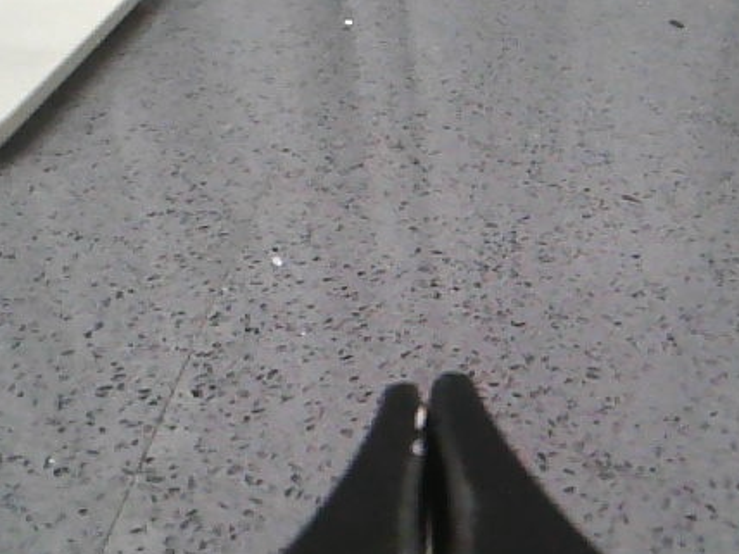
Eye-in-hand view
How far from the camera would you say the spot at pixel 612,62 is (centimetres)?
Approximately 36.5 cm.
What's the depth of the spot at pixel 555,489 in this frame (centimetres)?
Approximately 18.3 cm.
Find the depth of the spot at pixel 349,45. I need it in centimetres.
About 38.3 cm.
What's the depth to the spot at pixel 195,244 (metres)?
0.259 m or so.
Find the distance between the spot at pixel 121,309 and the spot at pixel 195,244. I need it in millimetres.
I'd say 33 mm.
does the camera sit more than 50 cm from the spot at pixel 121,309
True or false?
false
